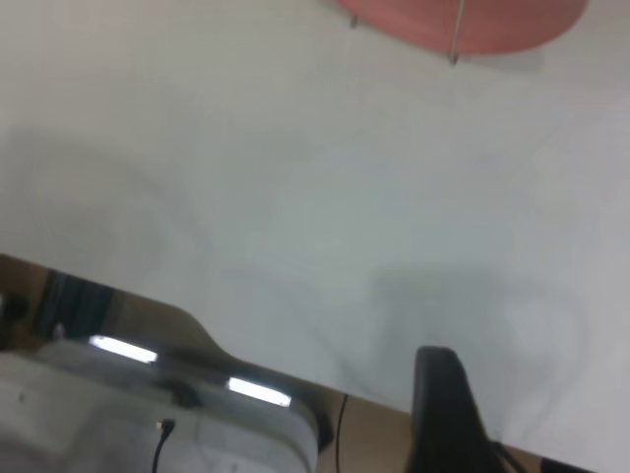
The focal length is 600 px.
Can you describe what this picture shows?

It shows a mostly bare, pale tabletop seen at a tilt, with part of a reddish-pink dish at the top edge, a dark gripper finger at the bottom, and a shiny white object with cables beyond the table's edge.

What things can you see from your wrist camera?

I can see a pale tabletop, a reddish-pink dish on thin metal supports, a dark gripper finger, a shiny white object with bright light strips on it, and some dark cables.

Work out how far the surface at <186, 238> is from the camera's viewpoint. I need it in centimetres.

49.3 cm

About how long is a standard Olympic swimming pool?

50 metres

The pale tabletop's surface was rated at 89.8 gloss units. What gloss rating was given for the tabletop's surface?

89.8 gloss units

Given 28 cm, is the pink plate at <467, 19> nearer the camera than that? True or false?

false

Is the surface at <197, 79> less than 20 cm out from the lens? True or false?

false

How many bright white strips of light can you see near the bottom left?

There are two bright white strips of light.

